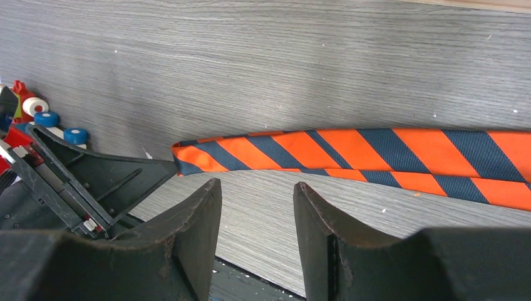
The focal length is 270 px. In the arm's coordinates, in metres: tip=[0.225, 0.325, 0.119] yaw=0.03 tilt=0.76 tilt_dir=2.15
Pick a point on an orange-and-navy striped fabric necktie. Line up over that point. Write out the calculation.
Orange-and-navy striped fabric necktie: pixel (469, 165)
Spot straight below the gripper: (307, 151)
Gap right in the image ~ 0.116 m
Gap up in the image ~ 0.001 m
Image right, in the arm's axes = (cos(yaw), sin(yaw)) = (cos(0.03), sin(0.03)) = (1.000, 0.030)
Image up, in the arm's axes = (-sin(yaw), cos(yaw)) = (-0.030, 1.000)
Move = gap right * image right + gap up * image up = 0.116 * (1.000, 0.030) + 0.001 * (-0.030, 1.000) = (0.116, 0.004) m
Goal = tip + move = (0.225, 0.325) + (0.116, 0.004) = (0.341, 0.329) m
Distance to move = sqrt(0.116**2 + 0.004**2) = 0.116 m
Lined up before the move (within 0.02 m)? 0.116 >= 0.02, so no
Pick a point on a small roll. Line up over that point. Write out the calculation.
Small roll: pixel (34, 106)
Spot straight below the gripper: (307, 151)
Gap right in the image ~ -0.395 m
Gap up in the image ~ 0.028 m
Image right, in the arm's axes = (cos(yaw), sin(yaw)) = (cos(0.03), sin(0.03)) = (1.000, 0.030)
Image up, in the arm's axes = (-sin(yaw), cos(yaw)) = (-0.030, 1.000)
Move = gap right * image right + gap up * image up = -0.395 * (1.000, 0.030) + 0.028 * (-0.030, 1.000) = (-0.396, 0.016) m
Goal = tip + move = (0.225, 0.325) + (-0.396, 0.016) = (-0.171, 0.341) m
Distance to move = sqrt((-0.396)**2 + 0.016**2) = 0.396 m
Lined up before the move (within 0.02 m)? 0.396 >= 0.02, so no
